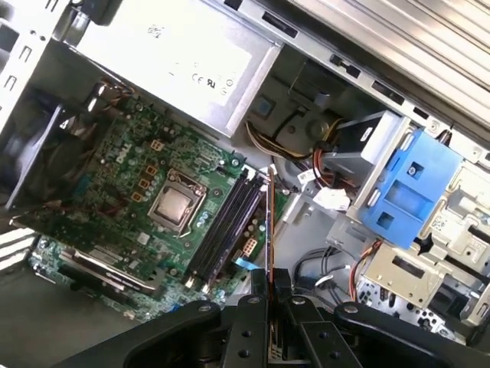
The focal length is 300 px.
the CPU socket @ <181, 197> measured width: 5.0 cm
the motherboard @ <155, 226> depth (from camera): 37.5 cm
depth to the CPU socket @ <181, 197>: 36.7 cm
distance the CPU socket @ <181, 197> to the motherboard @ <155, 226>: 5.0 cm
